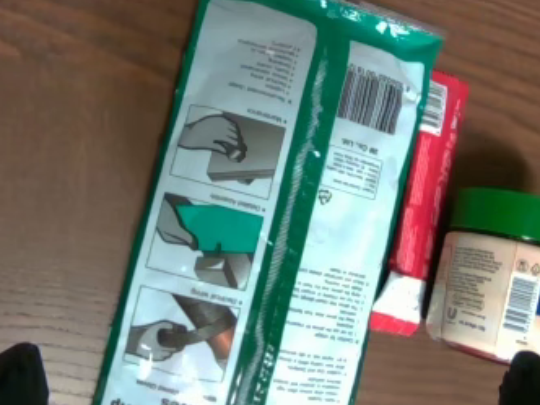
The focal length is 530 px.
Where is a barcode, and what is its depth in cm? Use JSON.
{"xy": [371, 93], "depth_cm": 29.0}
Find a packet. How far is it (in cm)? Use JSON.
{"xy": [238, 340], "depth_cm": 26.5}
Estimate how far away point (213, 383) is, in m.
0.262
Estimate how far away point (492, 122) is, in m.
0.327
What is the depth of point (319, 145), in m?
0.280
